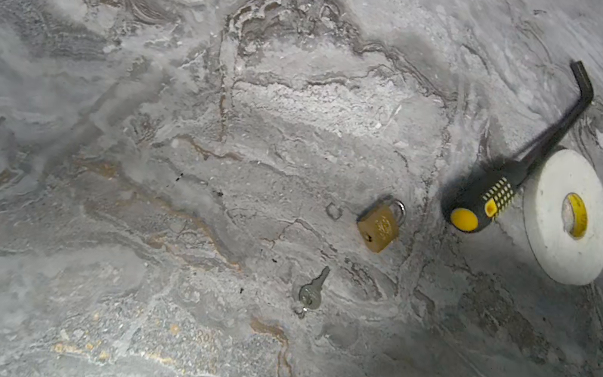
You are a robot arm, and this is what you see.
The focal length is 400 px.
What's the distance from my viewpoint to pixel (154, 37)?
Approximately 231 mm.
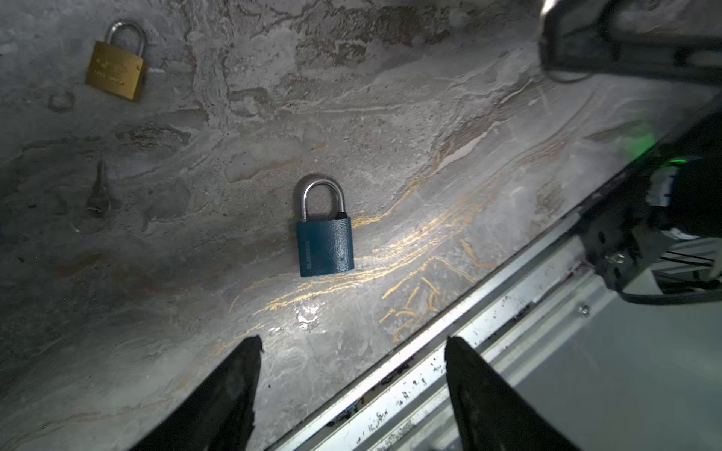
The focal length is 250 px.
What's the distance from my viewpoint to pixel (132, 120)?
Approximately 156 mm.
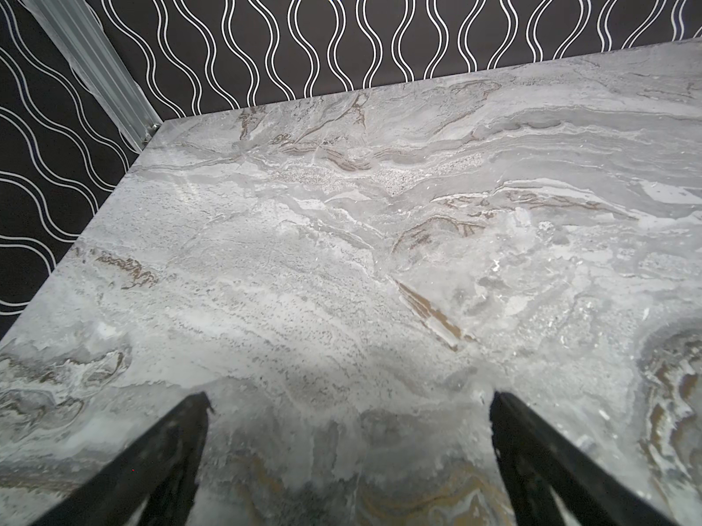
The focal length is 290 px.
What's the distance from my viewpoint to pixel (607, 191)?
Approximately 206 mm.
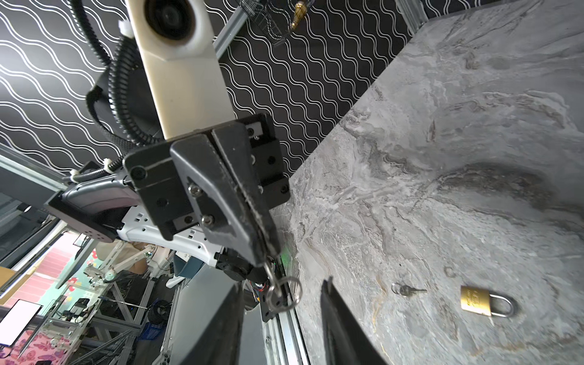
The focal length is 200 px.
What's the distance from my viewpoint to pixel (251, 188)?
Approximately 88 mm.
